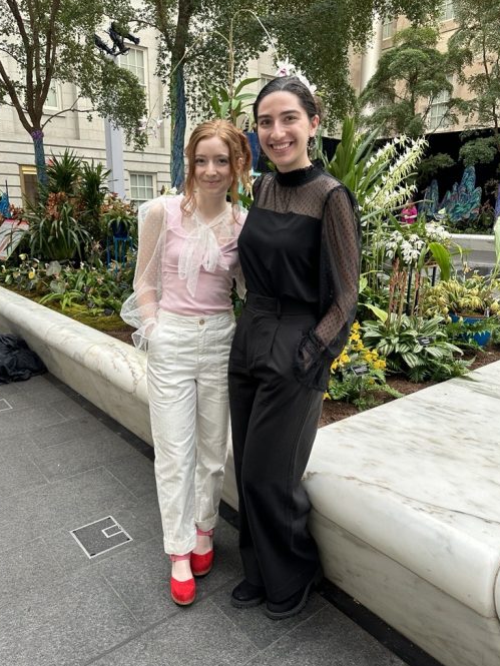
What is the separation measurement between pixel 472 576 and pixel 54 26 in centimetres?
1188

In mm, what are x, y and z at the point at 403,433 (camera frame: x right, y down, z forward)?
(686, 449, 2287)

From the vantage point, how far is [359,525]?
1650 mm

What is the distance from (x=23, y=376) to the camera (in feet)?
14.3

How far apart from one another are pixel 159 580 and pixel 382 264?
2.80 metres

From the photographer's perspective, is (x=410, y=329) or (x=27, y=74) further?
(x=27, y=74)

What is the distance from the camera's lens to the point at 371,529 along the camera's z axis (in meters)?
1.61

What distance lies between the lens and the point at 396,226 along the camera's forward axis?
363 cm

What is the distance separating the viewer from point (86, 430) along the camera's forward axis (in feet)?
11.2

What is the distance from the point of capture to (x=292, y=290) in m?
1.60

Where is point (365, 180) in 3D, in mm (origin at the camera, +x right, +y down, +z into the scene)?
(824, -1088, 3655)

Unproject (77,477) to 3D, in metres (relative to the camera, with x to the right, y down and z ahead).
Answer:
(-0.95, 0.80, 2.82)

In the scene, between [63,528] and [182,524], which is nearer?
[182,524]

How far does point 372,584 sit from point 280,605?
354 millimetres

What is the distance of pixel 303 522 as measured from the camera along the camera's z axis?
181cm

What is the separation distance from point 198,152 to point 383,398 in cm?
179

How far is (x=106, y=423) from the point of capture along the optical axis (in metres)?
3.52

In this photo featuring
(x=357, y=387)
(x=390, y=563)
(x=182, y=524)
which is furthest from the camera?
(x=357, y=387)

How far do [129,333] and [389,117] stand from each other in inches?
694

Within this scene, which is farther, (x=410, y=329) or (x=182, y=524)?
(x=410, y=329)

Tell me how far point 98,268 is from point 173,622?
4847 millimetres

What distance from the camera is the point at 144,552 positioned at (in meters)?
2.21

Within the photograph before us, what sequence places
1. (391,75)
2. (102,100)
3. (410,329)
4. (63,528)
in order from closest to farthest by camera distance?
(63,528)
(410,329)
(102,100)
(391,75)
